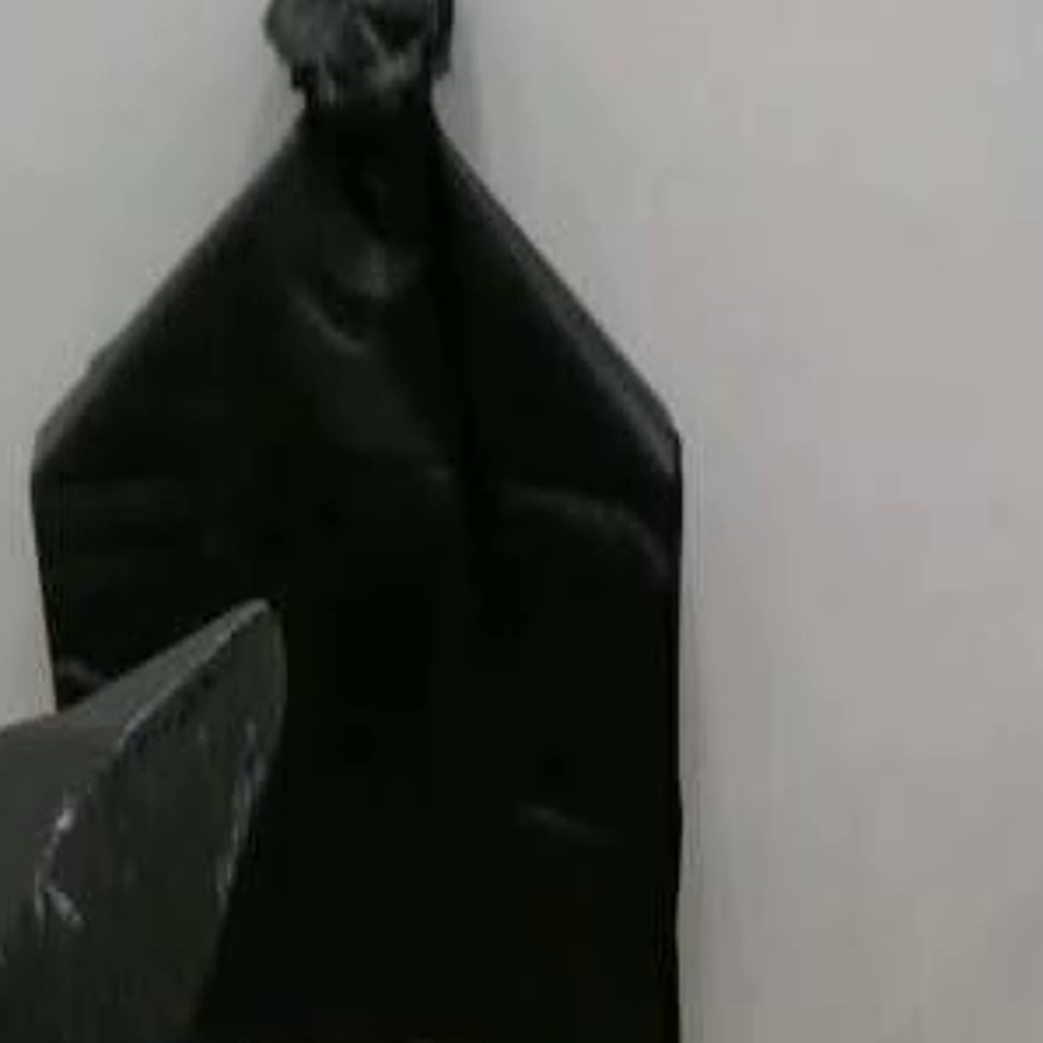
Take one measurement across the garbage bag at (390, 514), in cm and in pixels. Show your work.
True size ≈ 28.9 cm
Edge pixels: (36, 514), (680, 514)
Size in the image = 680 - 36 = 644 px
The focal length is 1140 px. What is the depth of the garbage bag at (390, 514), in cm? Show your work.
Depth = focal length * true size / size in the image = 1140 * 28.9 / 644 = 51.2 cm
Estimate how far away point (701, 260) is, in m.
0.538
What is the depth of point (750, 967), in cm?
60.8
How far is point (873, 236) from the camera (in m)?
0.536
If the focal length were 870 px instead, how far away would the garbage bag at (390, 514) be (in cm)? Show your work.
Depth = focal length * true size / size in the image = 870 * 28.9 / 644 = 39.0 cm
